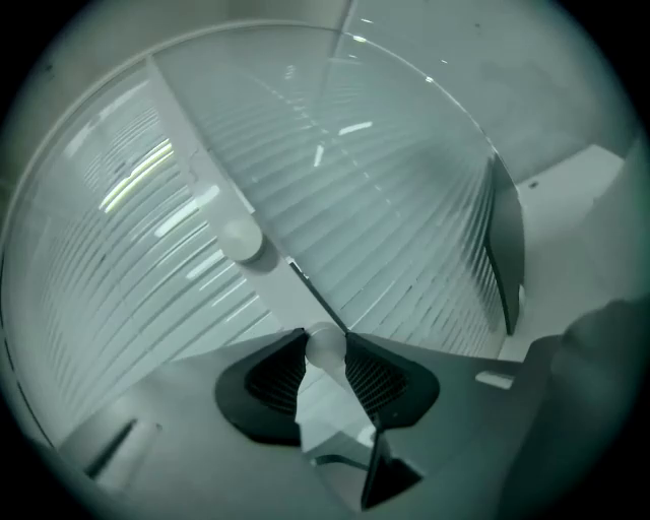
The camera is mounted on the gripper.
Q1. I want to know how far the small white knob @ 326,345 is from the camera. (in cm) A rough figure will do.
A1. 10

Q2. Compute the depth of point 441,255 in camera coordinates. (in cm) A rough figure will do.
A2. 17

Q3. Point 337,150 and the round white fitting @ 242,242: which of them is farther from the lens?
A3. point 337,150

Q4. How far is point 324,245 from where the picture was taken in cm? A rough figure will do.
A4. 13

Q5. Pick the nearer of point 332,159 and point 305,245.
A5. point 305,245

Q6. From the camera, how far is point 213,281 in cm? A rough figure will do.
A6. 10

Q7. At what distance from the camera does point 197,163 appear in cm? A rough figure will do.
A7. 10

